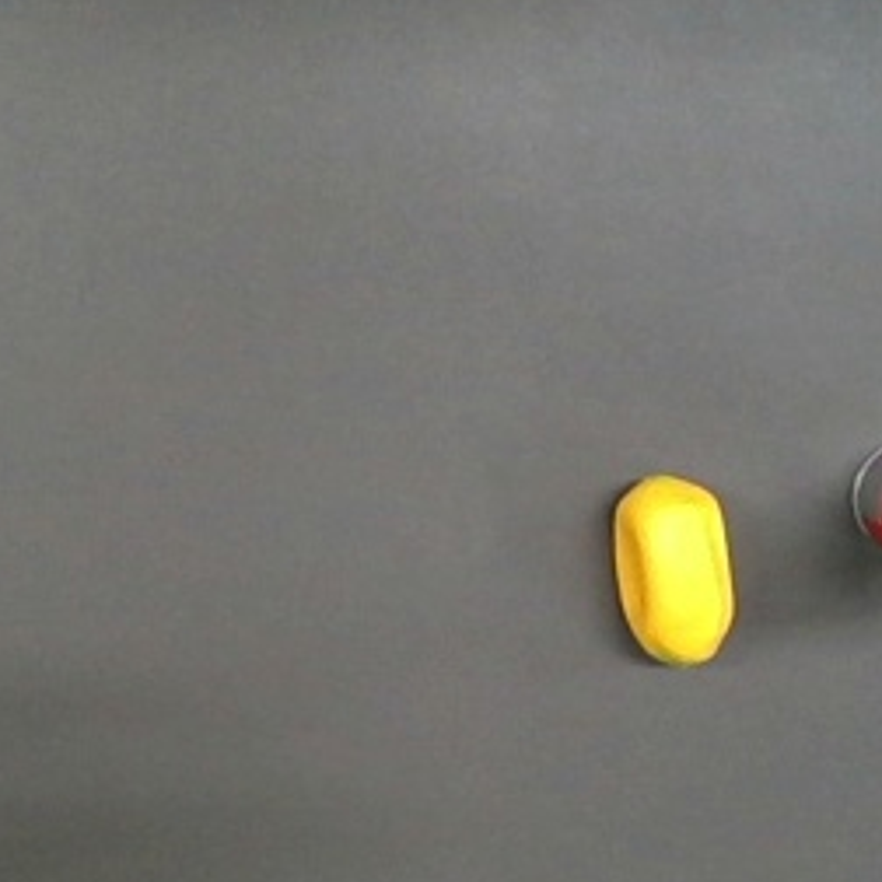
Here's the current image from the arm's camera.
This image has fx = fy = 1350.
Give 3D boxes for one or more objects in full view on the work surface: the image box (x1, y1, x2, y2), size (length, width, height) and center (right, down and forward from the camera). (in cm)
yellow soap bar: [612, 476, 735, 665]; [7.3, 4.5, 4.5]; [9.7, 5.3, 58.1] cm

